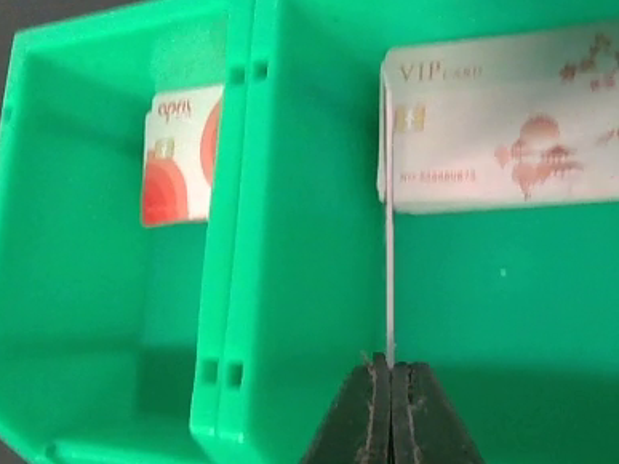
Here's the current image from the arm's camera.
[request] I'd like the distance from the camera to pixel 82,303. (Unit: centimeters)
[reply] 27.4 centimeters.
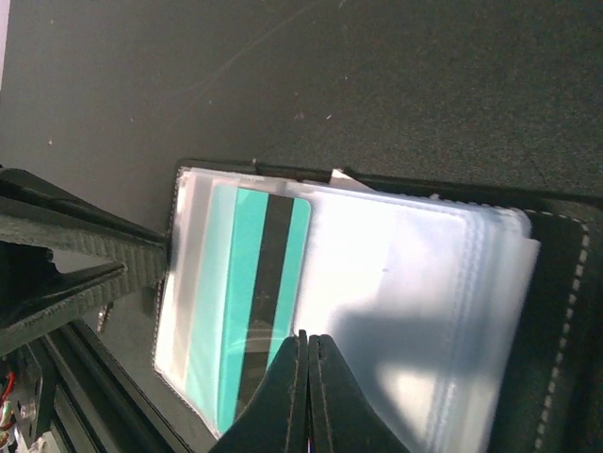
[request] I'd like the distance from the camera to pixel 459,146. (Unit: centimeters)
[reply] 9.1 centimeters.
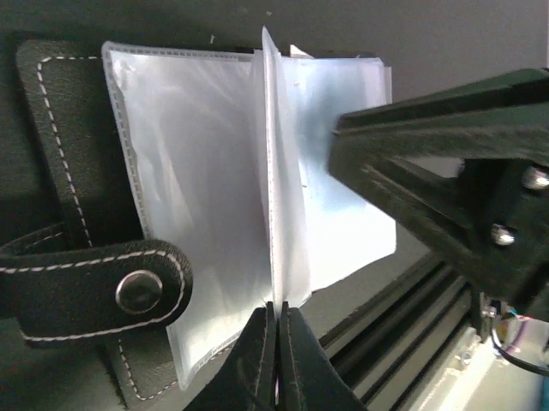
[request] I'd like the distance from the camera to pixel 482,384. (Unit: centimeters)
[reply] 33.9 centimeters.
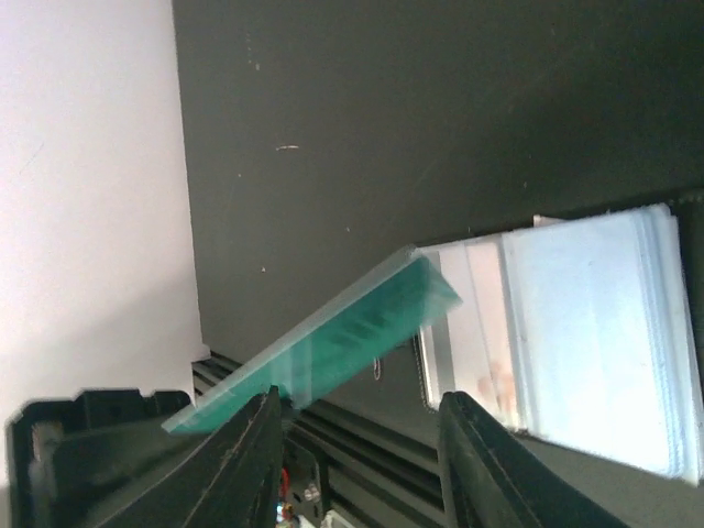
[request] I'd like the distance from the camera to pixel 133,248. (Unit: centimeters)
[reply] 66.0 centimeters.
